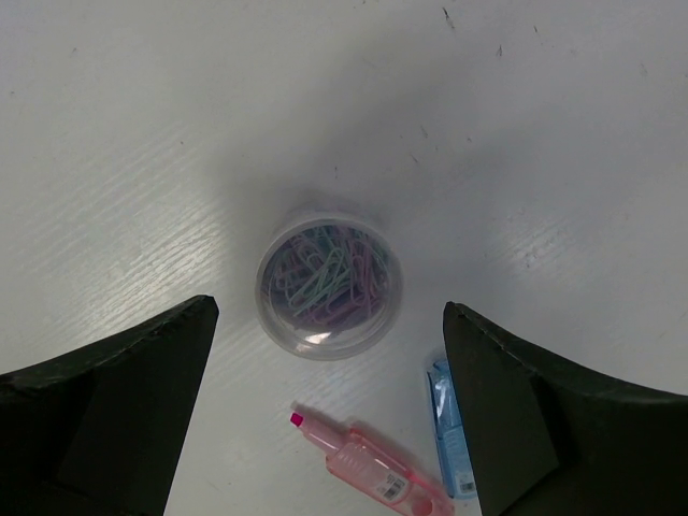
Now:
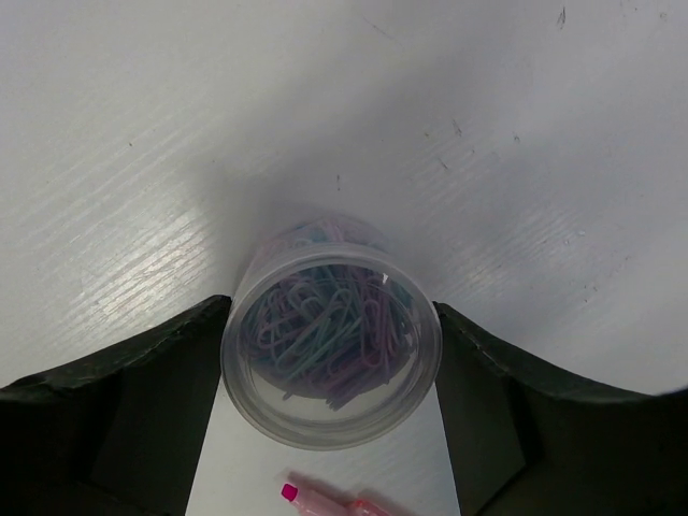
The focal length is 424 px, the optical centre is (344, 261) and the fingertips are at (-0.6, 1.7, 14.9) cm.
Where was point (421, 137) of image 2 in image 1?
[398, 138]
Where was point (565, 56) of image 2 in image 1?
[504, 79]
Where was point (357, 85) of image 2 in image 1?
[350, 101]
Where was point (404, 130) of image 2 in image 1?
[385, 134]
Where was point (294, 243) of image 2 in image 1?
[301, 217]
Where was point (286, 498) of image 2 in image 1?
[294, 423]
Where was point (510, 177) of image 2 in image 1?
[465, 169]
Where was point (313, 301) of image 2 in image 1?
[315, 256]
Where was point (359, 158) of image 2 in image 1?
[351, 154]
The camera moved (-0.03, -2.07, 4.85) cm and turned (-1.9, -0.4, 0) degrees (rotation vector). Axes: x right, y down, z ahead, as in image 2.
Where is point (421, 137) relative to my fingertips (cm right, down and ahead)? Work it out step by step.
Same point in image 1: (398, 138)
Lens distortion: small
With the camera's turn undone = (398, 138) rotated by (1.9, 0.4, 0) degrees = (402, 122)
Disparity in x = 402 − 421 = -19 px
Pixels from centre = 402 − 344 = 58 px
Depth = (focal length × move right − pixels from centre × move ahead) ÷ disparity = (424 × (-0.03) − 58 × 4.85) ÷ (-19) = (-12.72 − 281.3) ÷ (-19) = -294.02 ÷ (-19) = 15.5 cm
Right of the camera = (x − centre x) × depth ÷ focal length = (421 − 344) × 15.5 ÷ 424 = 2.8 cm
Down from the camera = (y − centre y) × depth ÷ focal length = (137 − 261) × 15.5 ÷ 424 = -4.5 cm
Offset = (right, down, depth) − fingertips = (2.8, -4.5, 15.5) − (-0.6, 1.7, 14.9) = (3.4, -6.2, 0.6) cm
Between the fingers? no
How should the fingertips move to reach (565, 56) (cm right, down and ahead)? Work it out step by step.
Same point in image 1: (504, 79)
Lens distortion: small
With the camera's turn undone = (504, 79) rotated by (1.9, 0.4, 0) degrees = (510, 62)
Disparity in x = 510 − 565 = -55 px
Pixels from centre = 510 − 344 = 166 px
Depth = (focal length × move right − pixels from centre × move ahead) ÷ disparity = (424 × (-0.03) − 166 × 4.85) ÷ (-55) = (-12.72 − 805.1) ÷ (-55) = -817.82 ÷ (-55) = 14.9 cm
Right of the camera ≈ 7.9 cm
Down from the camera ≈ -7.3 cm
Offset = (right, down, depth) − fingertips = (7.9, -7.3, 14.9) − (-0.6, 1.7, 14.9) = (8.5, -9.0, 0.0) cm
Between the fingers? no
